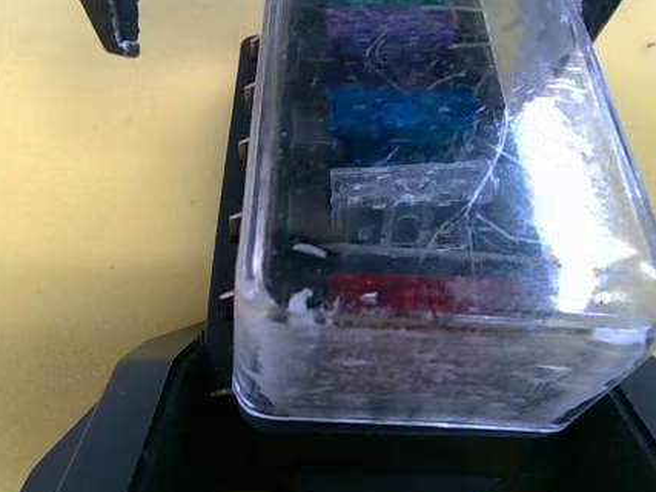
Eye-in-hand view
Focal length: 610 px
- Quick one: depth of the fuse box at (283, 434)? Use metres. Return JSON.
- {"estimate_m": 0.067}
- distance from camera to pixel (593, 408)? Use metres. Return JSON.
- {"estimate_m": 0.069}
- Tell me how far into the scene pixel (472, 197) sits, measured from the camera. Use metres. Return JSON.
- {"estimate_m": 0.065}
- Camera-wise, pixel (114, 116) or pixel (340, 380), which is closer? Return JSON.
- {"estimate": "pixel (340, 380)"}
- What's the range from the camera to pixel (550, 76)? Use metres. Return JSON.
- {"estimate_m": 0.078}
